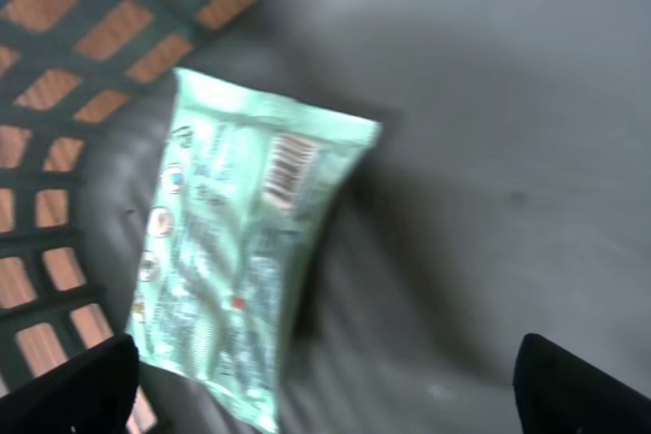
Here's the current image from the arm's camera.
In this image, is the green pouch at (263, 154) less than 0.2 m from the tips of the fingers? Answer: yes
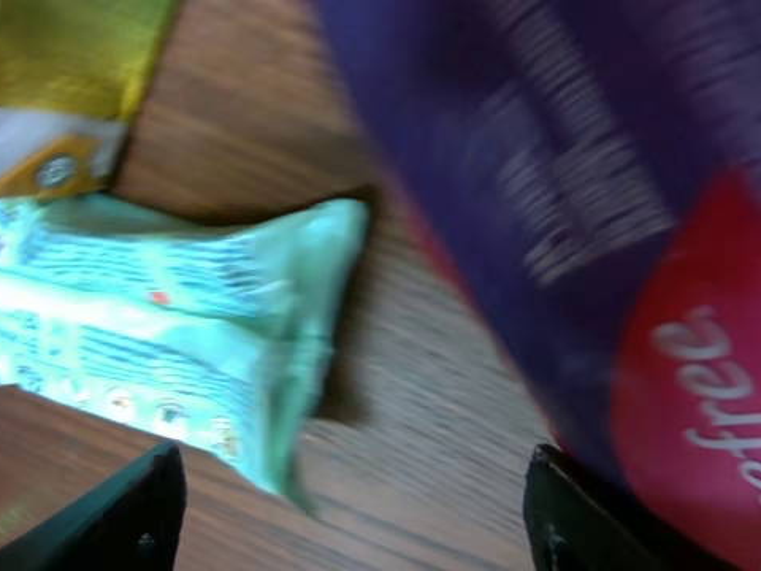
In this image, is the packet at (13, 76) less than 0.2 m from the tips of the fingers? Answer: yes
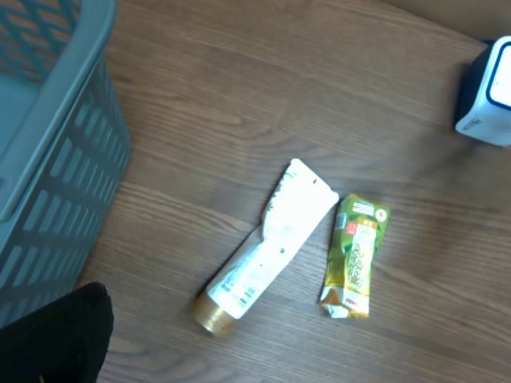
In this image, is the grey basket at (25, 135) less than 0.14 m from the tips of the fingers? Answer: no
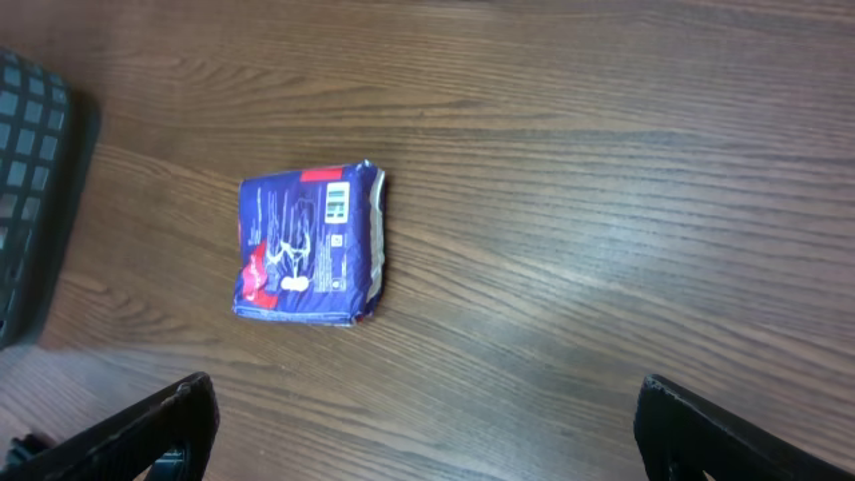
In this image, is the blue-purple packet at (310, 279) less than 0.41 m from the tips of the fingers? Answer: yes
